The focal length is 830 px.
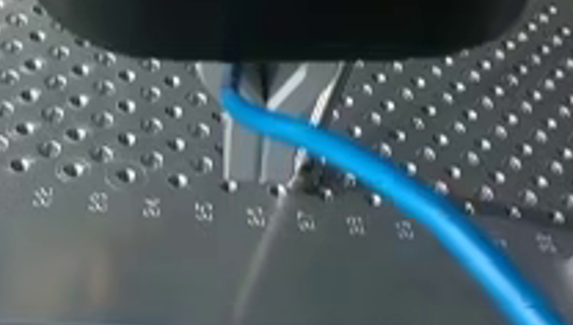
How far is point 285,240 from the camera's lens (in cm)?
31.3

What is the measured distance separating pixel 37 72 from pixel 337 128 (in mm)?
131

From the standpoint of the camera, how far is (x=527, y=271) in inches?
13.24

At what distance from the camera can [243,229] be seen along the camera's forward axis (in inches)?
12.26

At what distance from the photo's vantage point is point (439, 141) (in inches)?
15.08

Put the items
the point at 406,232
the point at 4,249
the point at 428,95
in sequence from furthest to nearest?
1. the point at 428,95
2. the point at 406,232
3. the point at 4,249

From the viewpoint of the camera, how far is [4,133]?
0.311 metres

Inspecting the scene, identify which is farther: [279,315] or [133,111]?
[133,111]

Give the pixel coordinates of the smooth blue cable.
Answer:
(431, 221)

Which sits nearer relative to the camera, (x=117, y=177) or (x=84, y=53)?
(x=117, y=177)

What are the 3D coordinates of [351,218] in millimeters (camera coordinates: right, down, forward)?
(25, 22, 331)

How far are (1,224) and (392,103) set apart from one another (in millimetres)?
189

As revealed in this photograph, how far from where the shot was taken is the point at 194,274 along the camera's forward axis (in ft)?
0.954

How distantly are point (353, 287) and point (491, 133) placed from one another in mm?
125

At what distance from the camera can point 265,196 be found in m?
0.326

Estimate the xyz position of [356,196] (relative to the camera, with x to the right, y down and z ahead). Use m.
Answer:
(0.028, 0.014, 0.339)

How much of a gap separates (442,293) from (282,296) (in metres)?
0.062

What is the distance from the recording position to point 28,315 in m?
0.260
